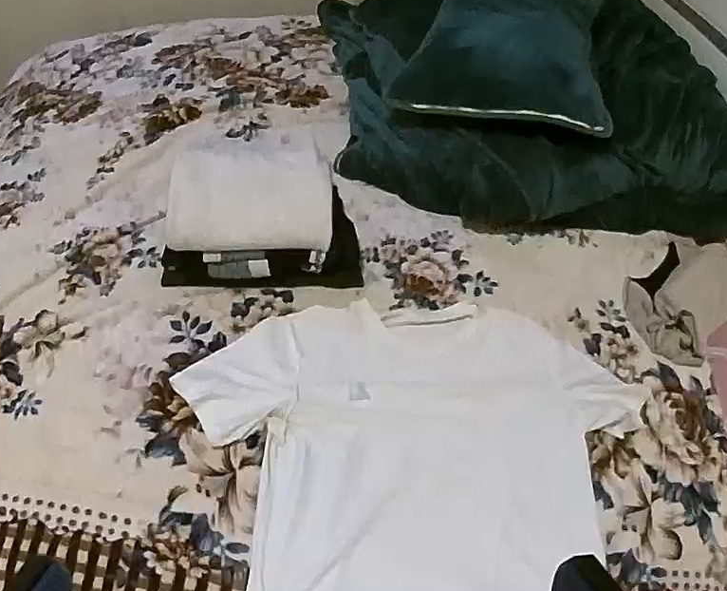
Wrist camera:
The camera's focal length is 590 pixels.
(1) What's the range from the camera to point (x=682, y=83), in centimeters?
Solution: Approximately 98 cm
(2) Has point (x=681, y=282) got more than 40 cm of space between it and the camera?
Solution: Yes
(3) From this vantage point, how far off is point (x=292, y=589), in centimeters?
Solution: Approximately 59 cm
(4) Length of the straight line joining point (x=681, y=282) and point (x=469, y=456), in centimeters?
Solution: Approximately 51 cm
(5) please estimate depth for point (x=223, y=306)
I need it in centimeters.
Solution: Approximately 87 cm
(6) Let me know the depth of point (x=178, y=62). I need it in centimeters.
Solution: Approximately 138 cm
